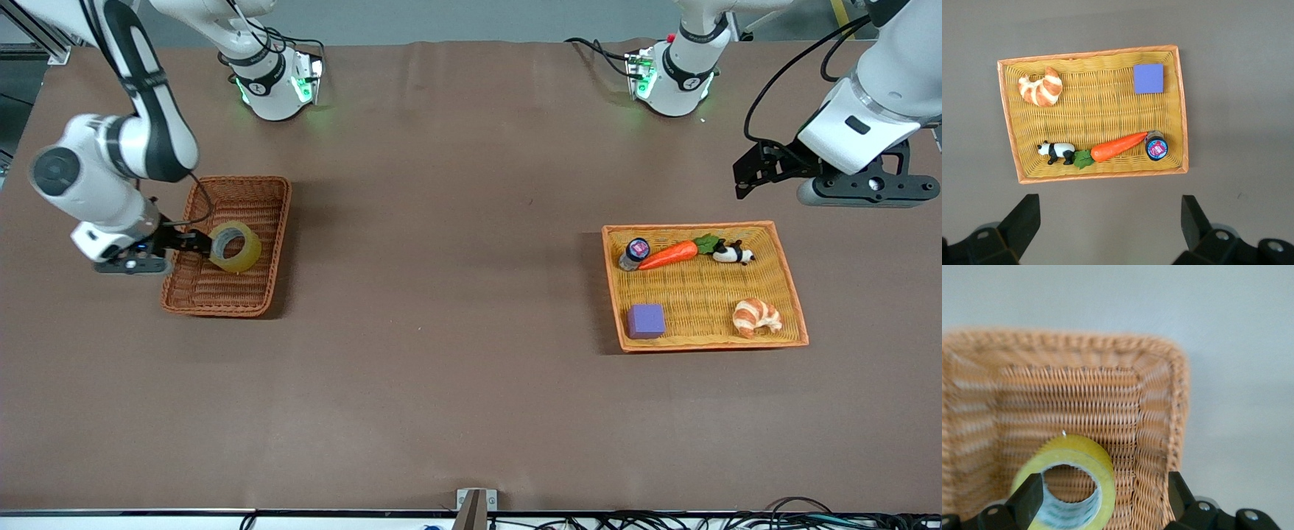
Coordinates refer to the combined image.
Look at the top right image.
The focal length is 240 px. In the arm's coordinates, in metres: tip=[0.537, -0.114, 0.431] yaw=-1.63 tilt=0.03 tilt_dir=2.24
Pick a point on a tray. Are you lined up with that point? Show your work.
Tray: pixel (1099, 103)
Where the gripper would land: (1125, 124)
Offset right in the picture ≈ -0.063 m
Offset up in the picture ≈ 0.053 m
Picture right, in the arm's axes = (cos(yaw), sin(yaw)) = (cos(-1.63), sin(-1.63)) = (-0.059, -0.998)
Picture up, in the arm's axes = (-sin(yaw), cos(yaw)) = (0.998, -0.059)
Move = offset right × picture right + offset up × picture up = -0.063 × (-0.059, -0.998) + 0.053 × (0.998, -0.059) = (0.057, 0.060) m
Target = tip + move = (0.537, -0.114) + (0.057, 0.060) = (0.594, -0.054) m
Distance to move = √(0.057² + 0.060²) = 0.083 m
Lined up (within 0.02 m)? 0.083 ≥ 0.02, so no
